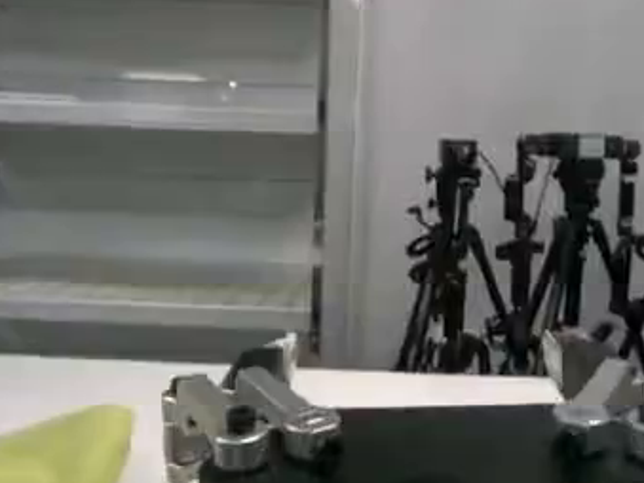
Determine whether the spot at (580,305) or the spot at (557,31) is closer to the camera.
That would be the spot at (580,305).

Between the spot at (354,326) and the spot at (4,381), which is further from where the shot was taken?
The spot at (354,326) is the farther one.

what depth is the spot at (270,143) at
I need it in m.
Roughly 1.53 meters.

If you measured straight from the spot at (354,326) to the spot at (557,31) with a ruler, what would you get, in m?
It's about 0.97 meters.

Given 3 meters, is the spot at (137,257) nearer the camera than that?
yes

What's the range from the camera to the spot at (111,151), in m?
Around 1.59 meters.

